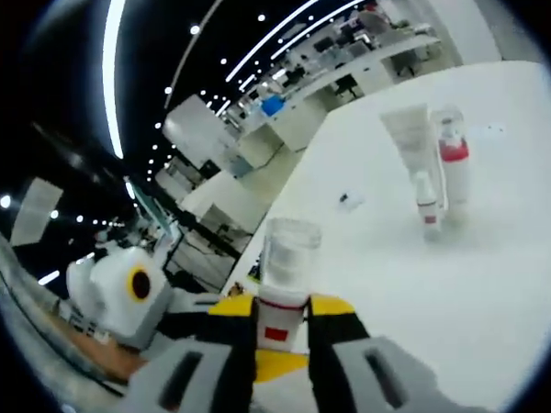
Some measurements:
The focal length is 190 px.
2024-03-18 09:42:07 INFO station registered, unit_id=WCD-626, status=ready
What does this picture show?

A gripper with yellow and black fingers holds a small clear-topped bottle over a white table in a large office-like room.

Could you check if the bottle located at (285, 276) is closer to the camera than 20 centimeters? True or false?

True

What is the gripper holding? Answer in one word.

Bottle

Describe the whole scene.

A gripper holds a small bottle with a red mark above a white tabletop, where a few white and red containers stand together. Behind the table is a large room with white desks, chairs and equipment. The ceiling is dark, with bright strip lights and small round lights.

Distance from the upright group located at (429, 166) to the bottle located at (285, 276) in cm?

20.4 centimeters

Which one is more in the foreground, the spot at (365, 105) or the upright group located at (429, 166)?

The upright group located at (429, 166)

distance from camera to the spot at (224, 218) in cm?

210.1 centimeters

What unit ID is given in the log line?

The unit ID is WCD-626.

